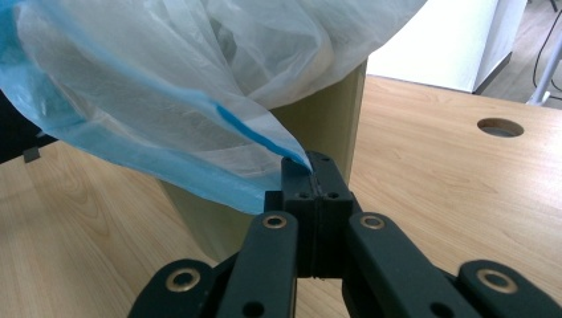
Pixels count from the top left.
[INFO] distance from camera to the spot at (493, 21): 142.0 centimeters
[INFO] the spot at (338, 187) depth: 8.5 centimeters
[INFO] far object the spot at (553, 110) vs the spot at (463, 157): the spot at (553, 110)
